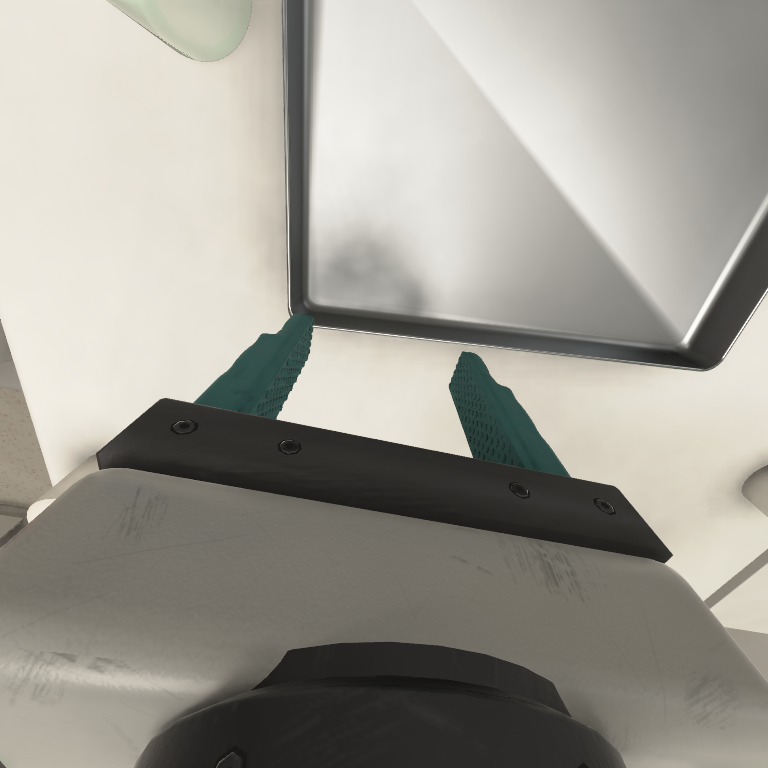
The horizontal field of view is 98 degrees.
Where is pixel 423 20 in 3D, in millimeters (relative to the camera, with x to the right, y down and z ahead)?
(22, -201, 184)

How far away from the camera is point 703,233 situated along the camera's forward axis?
23.3cm

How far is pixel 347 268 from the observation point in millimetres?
246

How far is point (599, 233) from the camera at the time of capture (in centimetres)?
23.4

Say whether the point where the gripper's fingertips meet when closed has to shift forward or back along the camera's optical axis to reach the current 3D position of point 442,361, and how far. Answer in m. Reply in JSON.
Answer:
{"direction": "forward", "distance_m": 0.102}

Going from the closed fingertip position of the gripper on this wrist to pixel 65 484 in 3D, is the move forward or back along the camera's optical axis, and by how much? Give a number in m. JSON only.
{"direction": "forward", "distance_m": 0.115}

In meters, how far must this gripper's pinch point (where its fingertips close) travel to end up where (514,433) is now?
0.09

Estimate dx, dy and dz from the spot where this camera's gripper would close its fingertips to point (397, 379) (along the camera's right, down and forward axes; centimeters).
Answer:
(1.2, 1.3, 11.0)

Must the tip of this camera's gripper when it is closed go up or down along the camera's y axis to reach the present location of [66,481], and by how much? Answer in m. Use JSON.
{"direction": "down", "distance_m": 0.106}

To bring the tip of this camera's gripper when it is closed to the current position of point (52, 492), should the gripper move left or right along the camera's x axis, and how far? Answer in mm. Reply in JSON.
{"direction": "left", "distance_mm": 291}

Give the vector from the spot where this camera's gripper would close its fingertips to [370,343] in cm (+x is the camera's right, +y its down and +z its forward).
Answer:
(-1.2, -1.7, 9.4)

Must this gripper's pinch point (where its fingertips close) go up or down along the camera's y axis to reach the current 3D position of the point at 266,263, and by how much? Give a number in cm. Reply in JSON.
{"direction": "up", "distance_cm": 7.4}

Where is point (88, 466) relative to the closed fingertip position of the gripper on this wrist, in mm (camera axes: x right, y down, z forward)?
(-285, 96, 135)

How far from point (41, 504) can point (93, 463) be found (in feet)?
0.16

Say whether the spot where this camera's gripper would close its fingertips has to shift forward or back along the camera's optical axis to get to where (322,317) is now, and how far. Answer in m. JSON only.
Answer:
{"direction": "forward", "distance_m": 0.065}

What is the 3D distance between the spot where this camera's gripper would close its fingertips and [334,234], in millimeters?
108

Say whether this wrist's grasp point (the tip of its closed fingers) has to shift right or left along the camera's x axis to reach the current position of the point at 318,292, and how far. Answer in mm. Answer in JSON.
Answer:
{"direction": "left", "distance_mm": 51}

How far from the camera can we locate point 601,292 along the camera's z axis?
253mm
